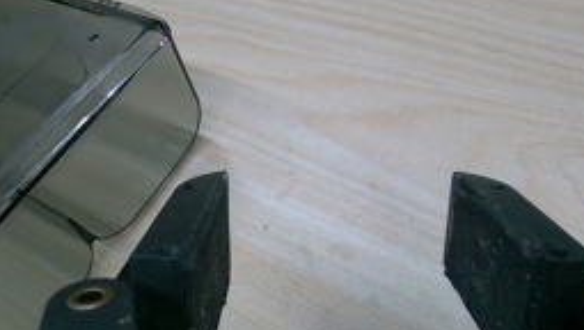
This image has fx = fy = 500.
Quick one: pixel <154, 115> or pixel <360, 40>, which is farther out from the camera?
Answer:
pixel <360, 40>
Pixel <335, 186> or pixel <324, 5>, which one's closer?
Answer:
pixel <335, 186>
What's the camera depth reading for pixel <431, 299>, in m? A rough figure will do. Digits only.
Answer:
0.14
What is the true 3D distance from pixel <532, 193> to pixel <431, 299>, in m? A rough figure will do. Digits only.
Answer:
0.05
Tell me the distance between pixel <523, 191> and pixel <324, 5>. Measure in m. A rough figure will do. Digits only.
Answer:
0.12
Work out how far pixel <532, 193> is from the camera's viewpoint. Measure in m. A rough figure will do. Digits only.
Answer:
0.15
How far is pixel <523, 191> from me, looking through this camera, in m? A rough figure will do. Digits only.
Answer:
0.15
